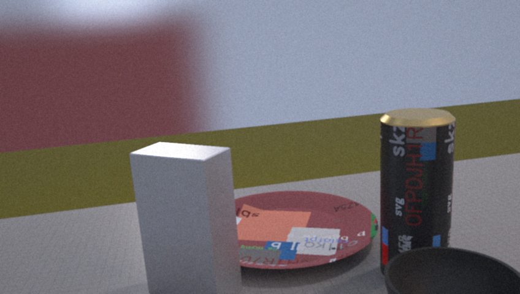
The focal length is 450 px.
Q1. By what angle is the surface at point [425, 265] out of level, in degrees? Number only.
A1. 73

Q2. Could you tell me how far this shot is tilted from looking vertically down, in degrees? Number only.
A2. 76

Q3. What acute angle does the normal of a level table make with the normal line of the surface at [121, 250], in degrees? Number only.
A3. 0

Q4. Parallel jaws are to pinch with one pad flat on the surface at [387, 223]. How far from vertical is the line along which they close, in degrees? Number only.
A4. 90

